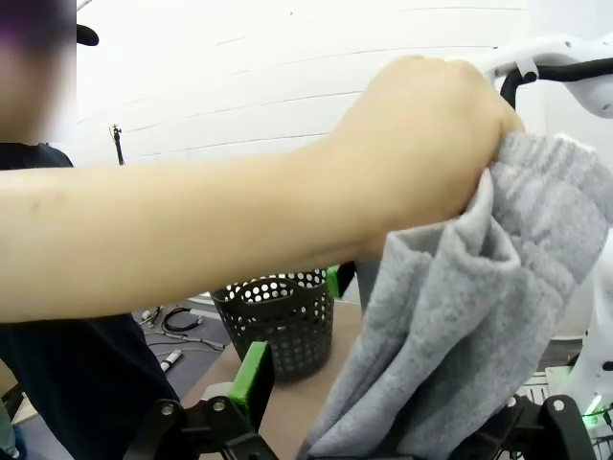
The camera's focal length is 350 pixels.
Find the distance between the spot at column 95, row 60 and the camera.
1: 111 centimetres
2: 201 centimetres
2
Find the distance between the spot at column 214, row 82 and the camera.
1: 337 centimetres
2: 183 centimetres
2
Find the distance between the spot at column 107, row 105 and the camera.
1: 212 centimetres
2: 831 centimetres
3: 419 centimetres
1
Find the distance between the spot at column 167, row 48 and the camera.
1: 105 centimetres
2: 183 centimetres
2
Find the distance between the spot at column 124, row 141 and the camera.
1: 218 centimetres
2: 358 centimetres
1
Find the distance between the spot at column 379, row 58 and the camera.
1: 229 centimetres
2: 67 centimetres
3: 101 centimetres
4: 152 centimetres
4
